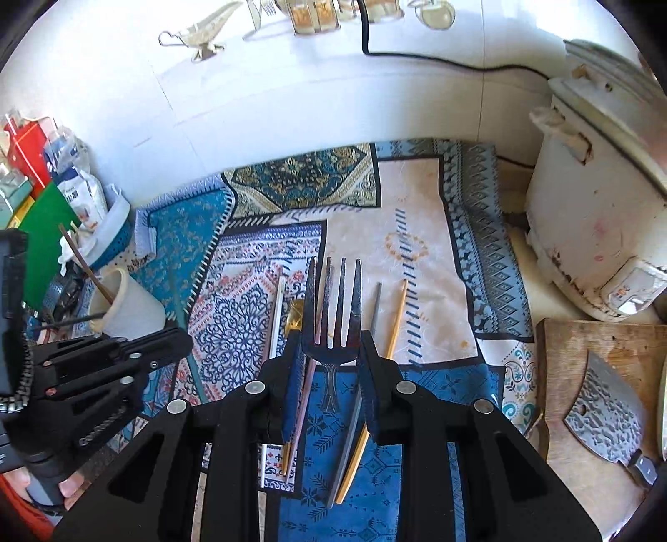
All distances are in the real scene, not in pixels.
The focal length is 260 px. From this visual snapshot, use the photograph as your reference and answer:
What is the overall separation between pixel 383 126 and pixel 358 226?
0.470 ft

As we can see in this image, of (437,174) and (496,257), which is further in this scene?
(437,174)

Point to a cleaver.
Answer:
[604,409]

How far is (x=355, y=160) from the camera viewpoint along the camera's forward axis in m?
0.34

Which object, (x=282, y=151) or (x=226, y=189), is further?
(x=226, y=189)

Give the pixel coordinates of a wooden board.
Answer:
[584, 346]

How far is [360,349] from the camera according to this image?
0.11 metres

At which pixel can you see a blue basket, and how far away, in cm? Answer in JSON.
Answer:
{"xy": [112, 248], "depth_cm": 39.5}

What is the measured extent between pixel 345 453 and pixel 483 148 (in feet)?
1.30

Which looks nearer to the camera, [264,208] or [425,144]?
[425,144]

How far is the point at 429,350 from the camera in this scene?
227 millimetres

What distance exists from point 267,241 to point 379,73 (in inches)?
10.65

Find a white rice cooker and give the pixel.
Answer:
(591, 208)

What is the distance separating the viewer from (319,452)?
194 mm

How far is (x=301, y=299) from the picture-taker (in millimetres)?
274

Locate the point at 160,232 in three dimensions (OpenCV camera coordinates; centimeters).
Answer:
(-33.2, -8.6, 43.5)

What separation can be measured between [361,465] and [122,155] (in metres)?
0.62

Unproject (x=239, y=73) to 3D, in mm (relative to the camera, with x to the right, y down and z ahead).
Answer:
(-112, -263, 244)

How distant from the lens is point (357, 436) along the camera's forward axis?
0.20 meters

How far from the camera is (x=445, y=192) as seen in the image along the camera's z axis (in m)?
0.31

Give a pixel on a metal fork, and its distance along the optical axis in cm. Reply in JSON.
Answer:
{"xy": [332, 354], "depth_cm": 11.7}

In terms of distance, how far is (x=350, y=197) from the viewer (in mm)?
367

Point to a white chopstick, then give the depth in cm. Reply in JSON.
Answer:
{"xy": [277, 316], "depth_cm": 27.4}
